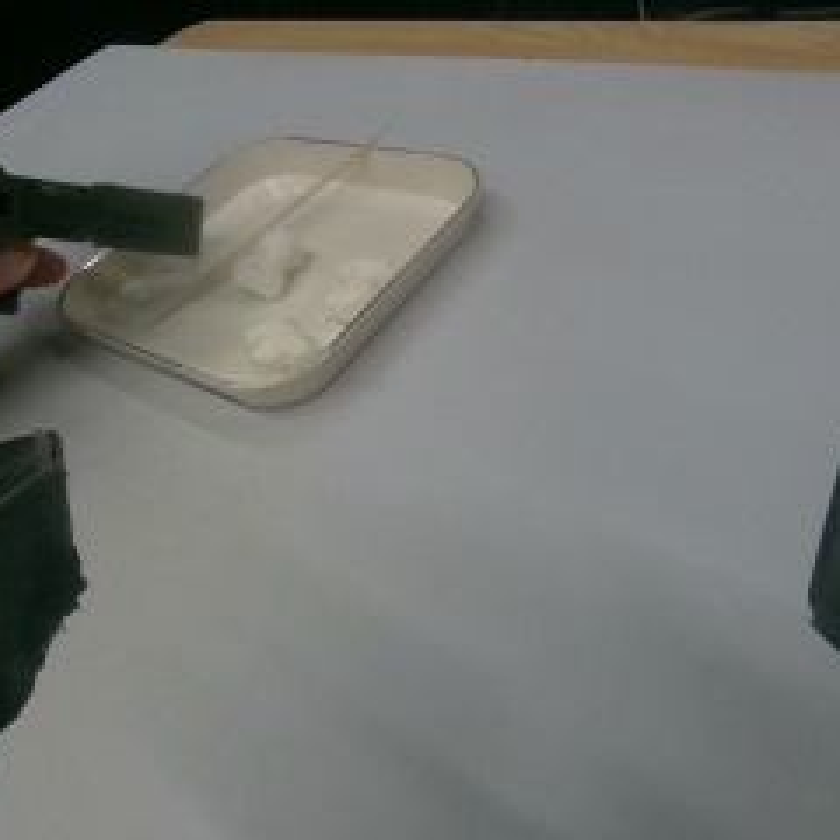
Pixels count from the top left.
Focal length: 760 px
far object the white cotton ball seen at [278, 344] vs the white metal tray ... The white metal tray.
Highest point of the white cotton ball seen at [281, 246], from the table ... 0.7 inches.
